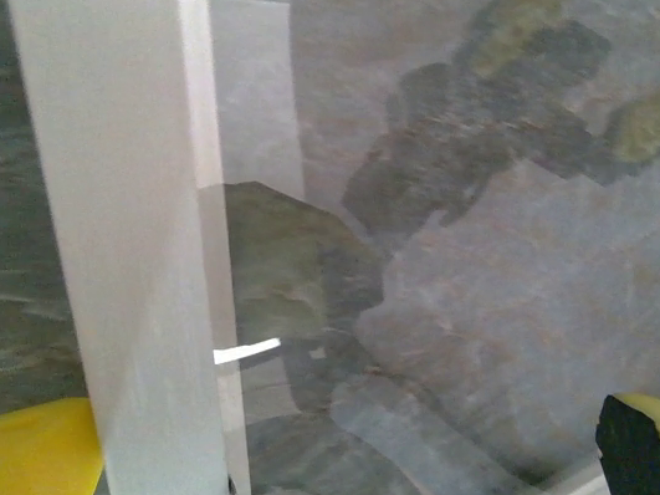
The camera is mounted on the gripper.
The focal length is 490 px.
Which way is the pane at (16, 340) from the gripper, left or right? Left
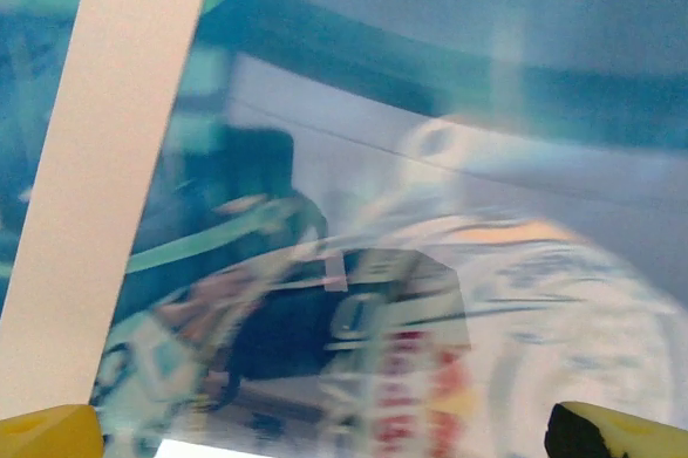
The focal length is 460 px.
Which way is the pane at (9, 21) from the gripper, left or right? Left
